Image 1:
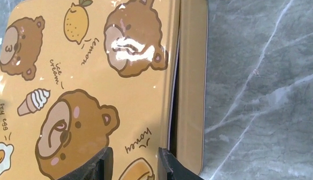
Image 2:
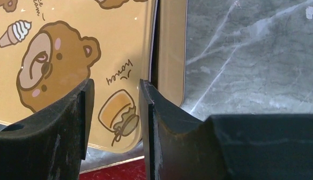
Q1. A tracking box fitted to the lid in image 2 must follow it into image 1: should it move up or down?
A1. Down

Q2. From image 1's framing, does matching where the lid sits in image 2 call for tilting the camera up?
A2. No

